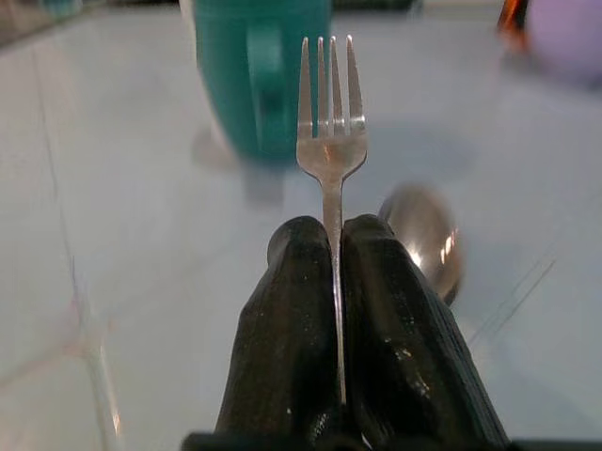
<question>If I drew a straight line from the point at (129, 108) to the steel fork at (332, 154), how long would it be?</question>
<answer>Roughly 0.273 metres in a straight line.</answer>
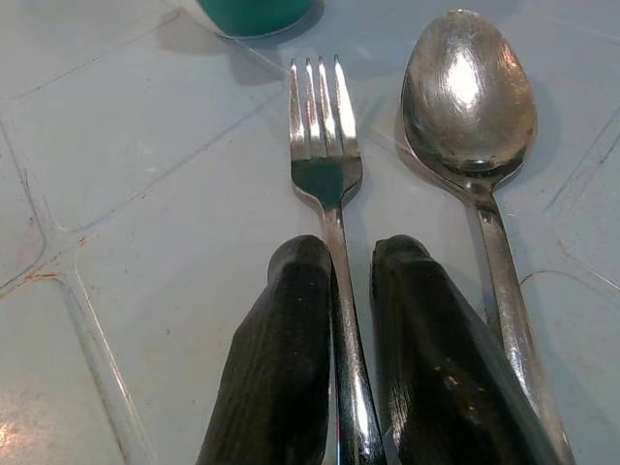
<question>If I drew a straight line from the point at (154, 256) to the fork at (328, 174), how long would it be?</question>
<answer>Roughly 0.057 metres in a straight line.</answer>
